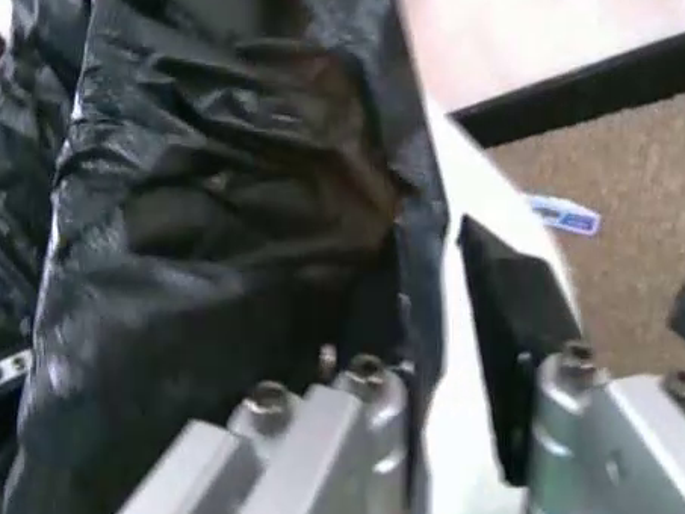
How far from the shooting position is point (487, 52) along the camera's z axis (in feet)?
1.658

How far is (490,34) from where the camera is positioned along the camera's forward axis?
49.2 centimetres

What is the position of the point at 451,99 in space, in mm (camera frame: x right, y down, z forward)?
(127, -138, 560)

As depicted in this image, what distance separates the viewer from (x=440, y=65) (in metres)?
0.533

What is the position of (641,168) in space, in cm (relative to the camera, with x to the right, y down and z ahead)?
(29.4, -6.5, 45.4)

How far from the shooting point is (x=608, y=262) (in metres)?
0.438

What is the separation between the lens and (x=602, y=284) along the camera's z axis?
1.419 ft

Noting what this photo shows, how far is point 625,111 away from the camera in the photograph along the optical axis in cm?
48.8

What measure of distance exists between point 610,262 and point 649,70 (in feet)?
0.505

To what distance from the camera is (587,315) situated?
0.429 m

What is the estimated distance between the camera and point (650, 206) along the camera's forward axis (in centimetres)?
43.5

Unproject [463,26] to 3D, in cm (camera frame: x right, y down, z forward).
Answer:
(12.5, -17.9, 49.4)

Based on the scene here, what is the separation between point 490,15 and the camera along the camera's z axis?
0.479 metres
